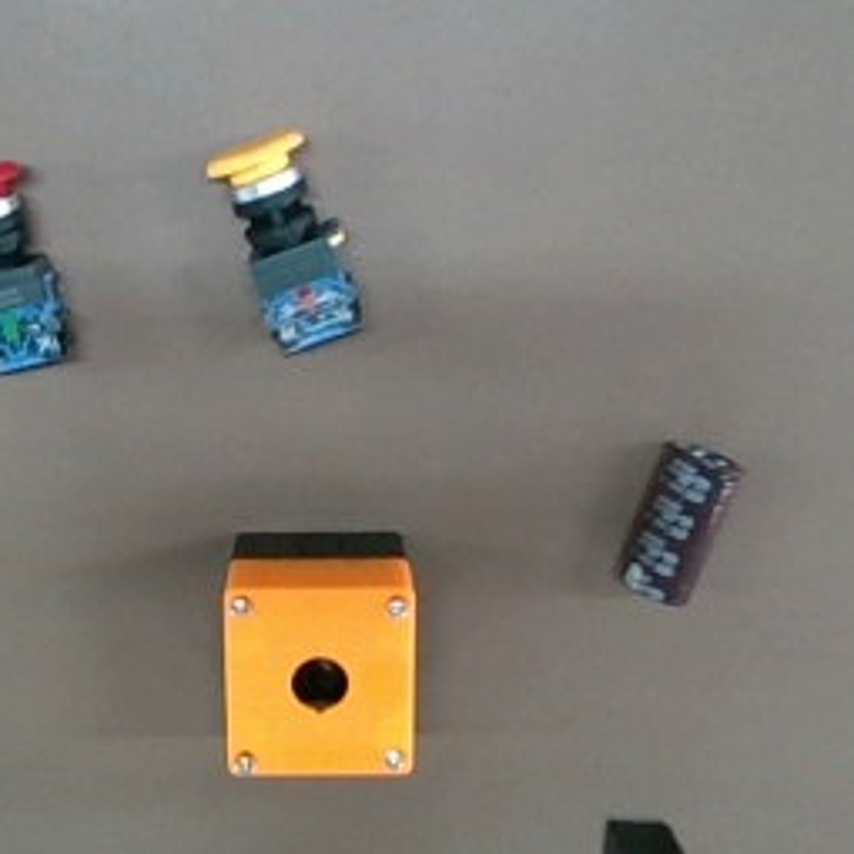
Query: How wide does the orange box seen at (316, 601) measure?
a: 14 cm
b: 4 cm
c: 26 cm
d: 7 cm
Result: d: 7 cm
